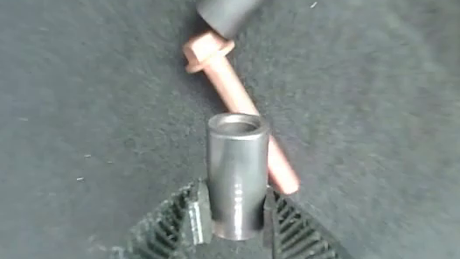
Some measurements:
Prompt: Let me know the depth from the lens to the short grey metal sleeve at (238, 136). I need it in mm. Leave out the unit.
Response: 114

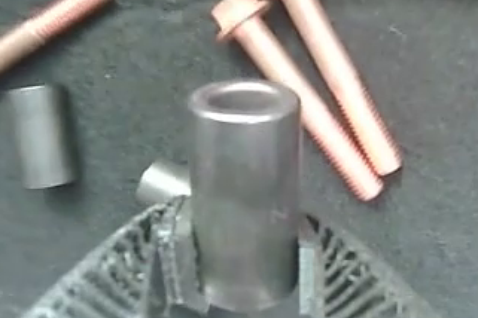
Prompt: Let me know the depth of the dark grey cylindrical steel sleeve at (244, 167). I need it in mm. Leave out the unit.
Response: 115

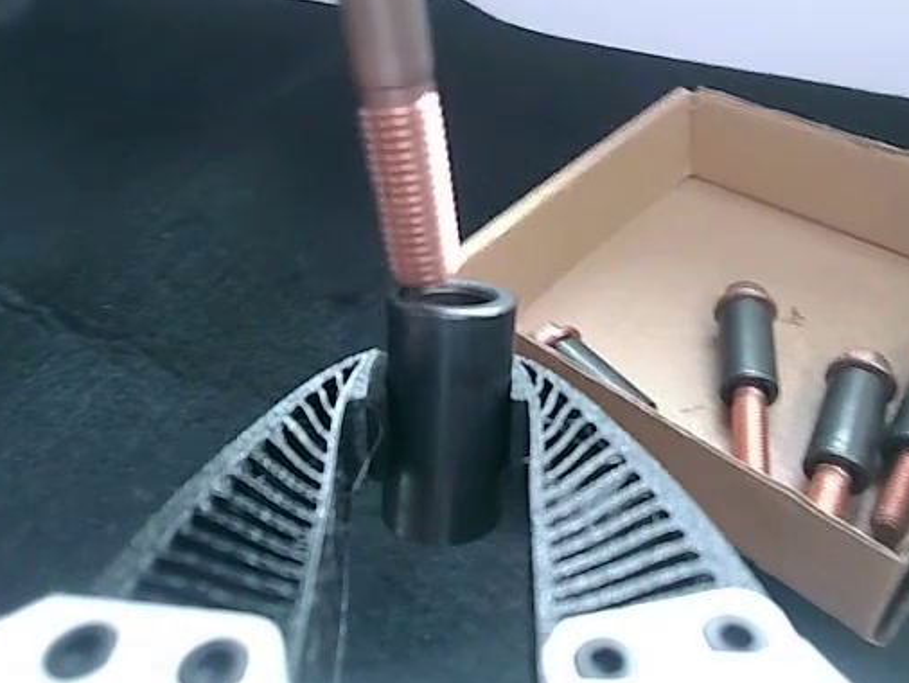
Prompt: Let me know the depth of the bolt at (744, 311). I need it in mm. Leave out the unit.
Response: 275

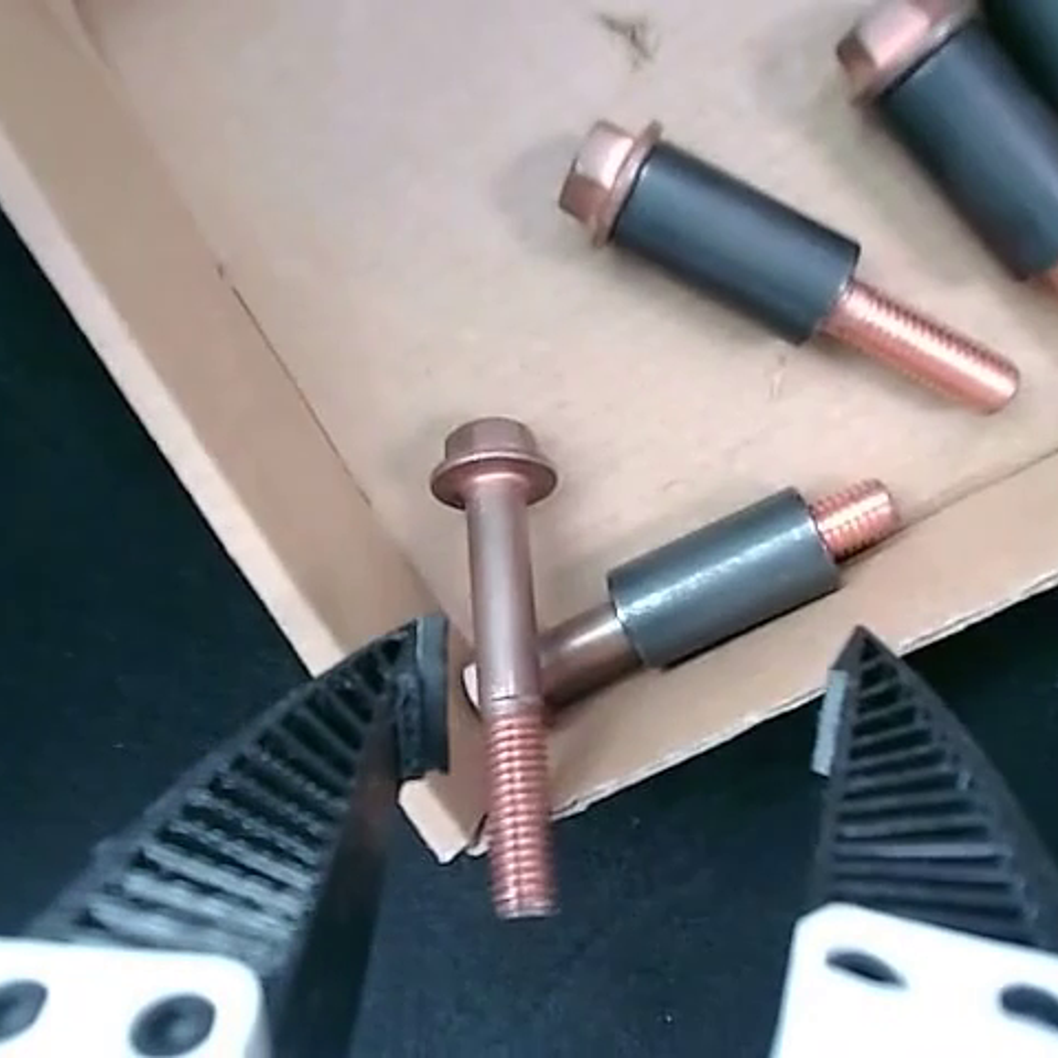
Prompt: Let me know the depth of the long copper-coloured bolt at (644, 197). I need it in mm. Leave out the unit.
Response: 162

